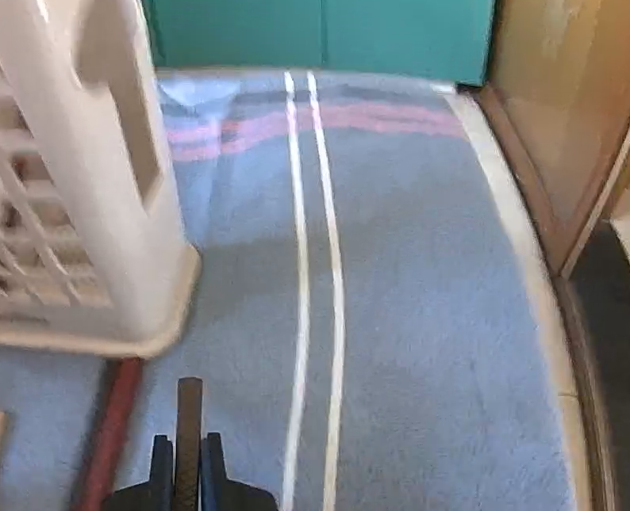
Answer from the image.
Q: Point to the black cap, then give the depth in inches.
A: I don't see a black cap.
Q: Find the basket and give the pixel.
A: column 5, row 162
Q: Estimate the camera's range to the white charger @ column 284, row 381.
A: I can't tell, because I don't see any white charger.
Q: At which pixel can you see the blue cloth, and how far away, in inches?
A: column 416, row 321, 7.3 inches
